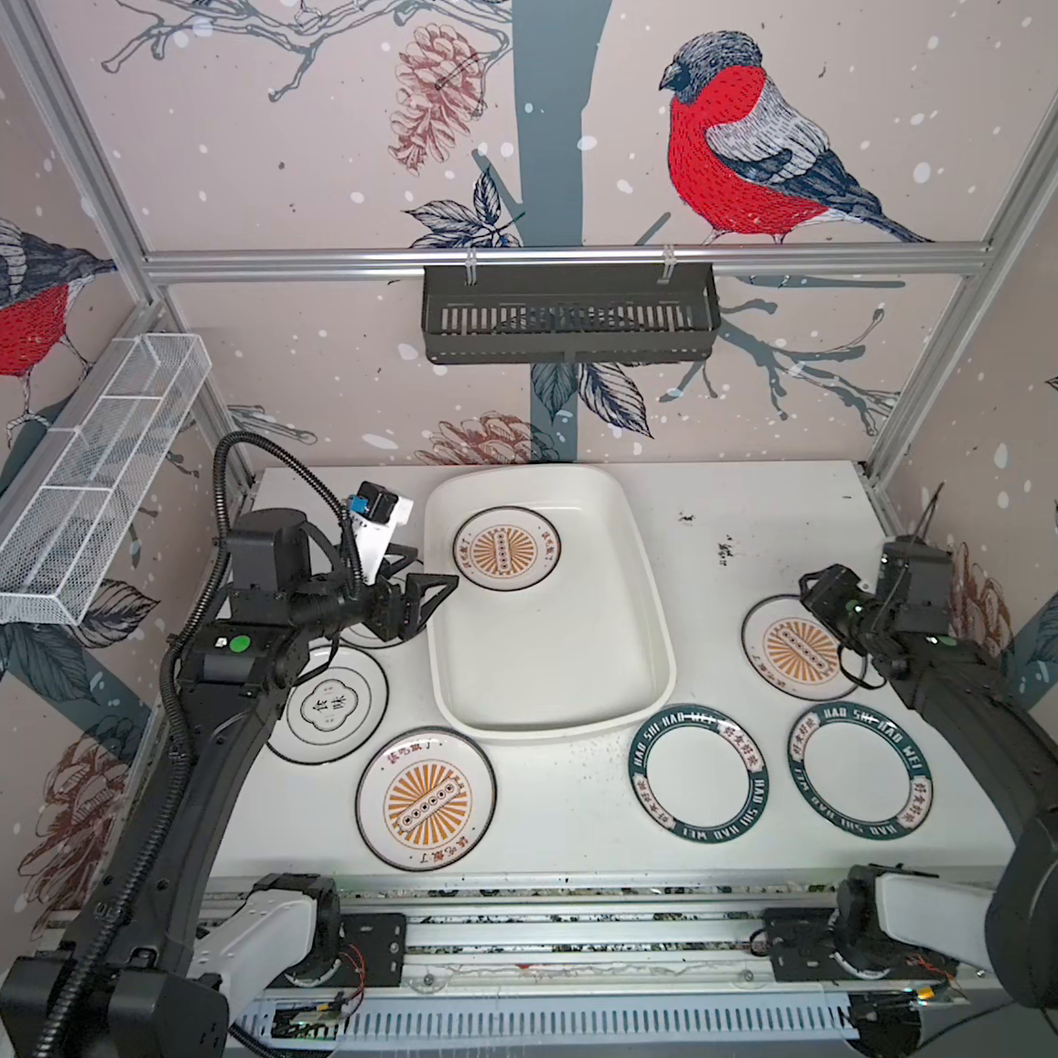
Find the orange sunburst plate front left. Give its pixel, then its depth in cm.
(426, 797), 85.7 cm
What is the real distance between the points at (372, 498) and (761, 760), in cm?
61.6
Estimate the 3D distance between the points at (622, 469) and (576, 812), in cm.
64.8
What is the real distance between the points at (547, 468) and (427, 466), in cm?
26.0
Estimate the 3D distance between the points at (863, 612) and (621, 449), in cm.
59.6
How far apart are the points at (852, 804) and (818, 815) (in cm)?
5.0
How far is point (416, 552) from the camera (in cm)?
75.1
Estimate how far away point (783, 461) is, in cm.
126.6
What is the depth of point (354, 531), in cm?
62.3
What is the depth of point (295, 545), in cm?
57.2
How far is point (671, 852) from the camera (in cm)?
81.6
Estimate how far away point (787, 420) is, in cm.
120.7
